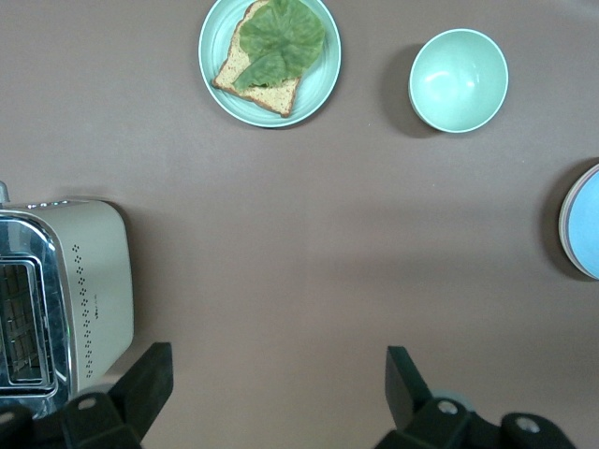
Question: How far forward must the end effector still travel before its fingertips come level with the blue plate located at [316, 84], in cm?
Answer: 37.8

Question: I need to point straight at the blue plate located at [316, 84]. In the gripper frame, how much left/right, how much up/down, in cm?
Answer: right by 3.0 / up by 23.7

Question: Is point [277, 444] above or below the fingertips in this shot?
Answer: below

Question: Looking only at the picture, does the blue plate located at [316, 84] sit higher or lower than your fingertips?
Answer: higher

